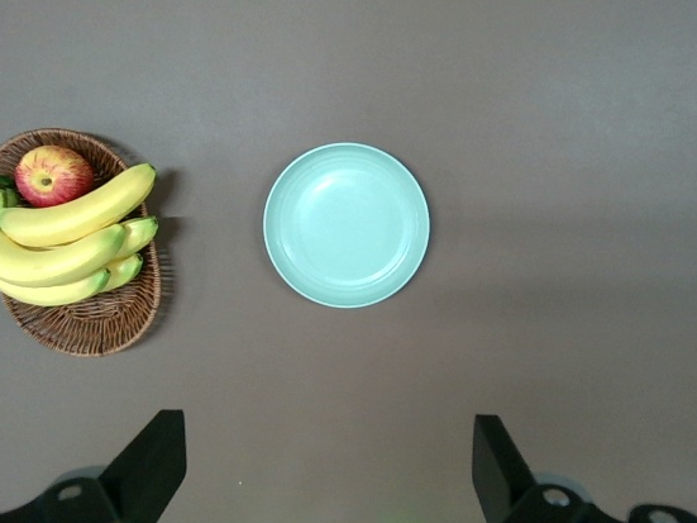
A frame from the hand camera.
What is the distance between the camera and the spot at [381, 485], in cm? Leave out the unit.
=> 68.1
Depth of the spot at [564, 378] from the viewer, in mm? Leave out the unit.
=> 641
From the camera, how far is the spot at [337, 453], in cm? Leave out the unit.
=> 67.4
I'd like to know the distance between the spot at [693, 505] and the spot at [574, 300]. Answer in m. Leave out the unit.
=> 0.353
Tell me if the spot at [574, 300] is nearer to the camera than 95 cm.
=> Yes.
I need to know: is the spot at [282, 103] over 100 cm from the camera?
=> No.
